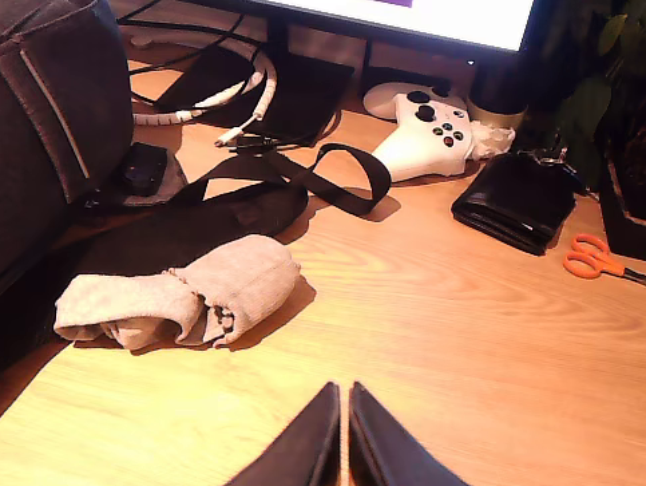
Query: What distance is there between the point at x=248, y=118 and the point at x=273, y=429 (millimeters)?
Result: About 361 millimeters.
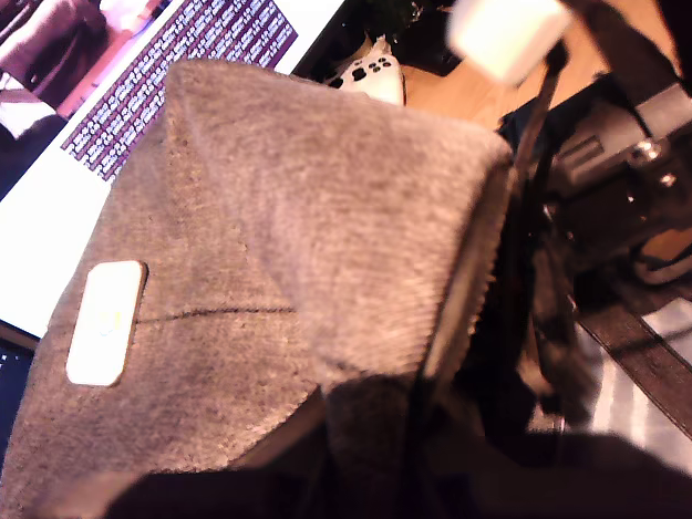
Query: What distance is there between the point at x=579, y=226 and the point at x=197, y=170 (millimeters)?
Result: About 127 millimeters.
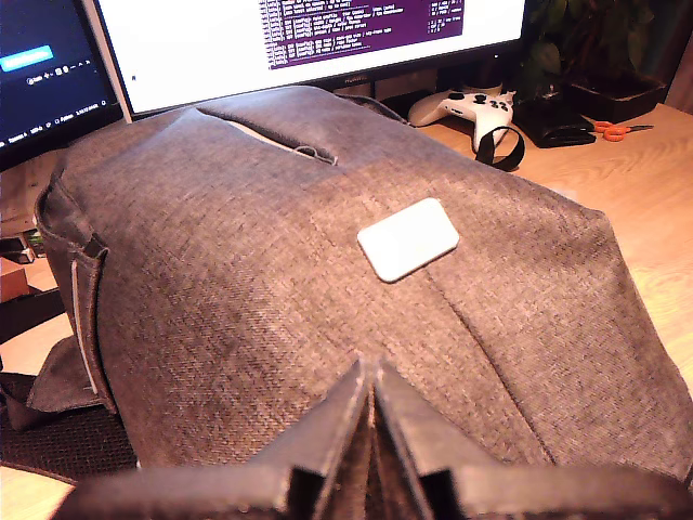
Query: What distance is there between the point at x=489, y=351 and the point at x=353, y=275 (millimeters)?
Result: About 62 millimeters.
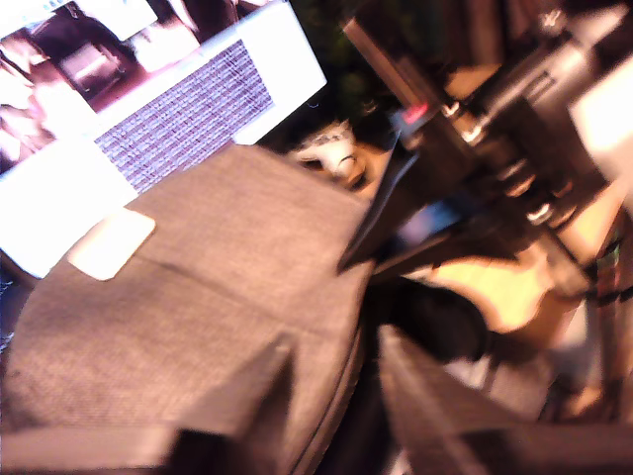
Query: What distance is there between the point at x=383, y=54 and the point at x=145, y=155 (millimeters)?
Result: About 496 millimeters.
